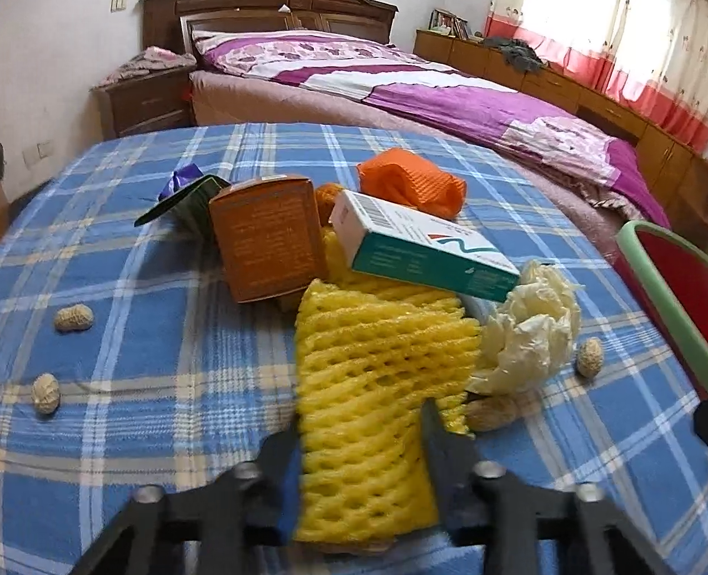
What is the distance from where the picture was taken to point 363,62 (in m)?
1.51

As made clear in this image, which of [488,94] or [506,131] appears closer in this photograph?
[506,131]

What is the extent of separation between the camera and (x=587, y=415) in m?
0.14

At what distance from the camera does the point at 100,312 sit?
151 millimetres

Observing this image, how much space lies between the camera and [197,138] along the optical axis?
0.34 meters

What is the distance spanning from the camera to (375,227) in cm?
13.1

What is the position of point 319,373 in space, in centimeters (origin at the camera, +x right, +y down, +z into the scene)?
(-1.2, 2.8, 10.8)

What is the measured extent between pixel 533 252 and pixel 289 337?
8.00 inches

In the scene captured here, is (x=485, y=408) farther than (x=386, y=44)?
No

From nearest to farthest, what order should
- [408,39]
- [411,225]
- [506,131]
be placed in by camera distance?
[411,225]
[506,131]
[408,39]

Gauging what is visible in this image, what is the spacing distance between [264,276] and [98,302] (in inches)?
4.26

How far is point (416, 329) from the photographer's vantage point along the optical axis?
127mm

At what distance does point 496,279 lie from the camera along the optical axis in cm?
15.5

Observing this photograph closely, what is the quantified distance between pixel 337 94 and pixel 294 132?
74.0cm

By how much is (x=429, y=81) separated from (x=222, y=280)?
1473 millimetres

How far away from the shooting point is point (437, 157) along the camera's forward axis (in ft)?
1.20

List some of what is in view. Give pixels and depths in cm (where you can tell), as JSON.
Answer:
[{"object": "orange net", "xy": [408, 182]}, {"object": "teal box", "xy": [425, 245], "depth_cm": 13.7}, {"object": "yellow foam net", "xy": [376, 385]}, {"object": "crumpled cream bag", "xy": [532, 334], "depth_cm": 11.7}, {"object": "orange box", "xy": [264, 241], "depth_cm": 14.0}]

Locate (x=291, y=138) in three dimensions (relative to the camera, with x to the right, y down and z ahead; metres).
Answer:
(-0.070, -0.165, 0.348)
